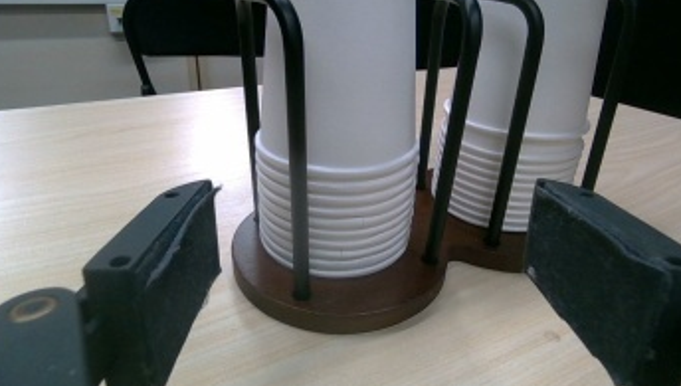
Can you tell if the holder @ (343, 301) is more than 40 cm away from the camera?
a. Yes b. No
b. No
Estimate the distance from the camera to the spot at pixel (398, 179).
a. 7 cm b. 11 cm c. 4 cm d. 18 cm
d. 18 cm
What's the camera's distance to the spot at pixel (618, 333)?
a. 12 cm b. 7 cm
b. 7 cm
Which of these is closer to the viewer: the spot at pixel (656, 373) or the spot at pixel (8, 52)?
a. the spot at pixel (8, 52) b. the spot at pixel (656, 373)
b. the spot at pixel (656, 373)
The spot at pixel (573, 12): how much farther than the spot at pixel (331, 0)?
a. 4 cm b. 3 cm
a. 4 cm
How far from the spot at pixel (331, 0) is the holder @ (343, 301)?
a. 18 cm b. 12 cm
b. 12 cm
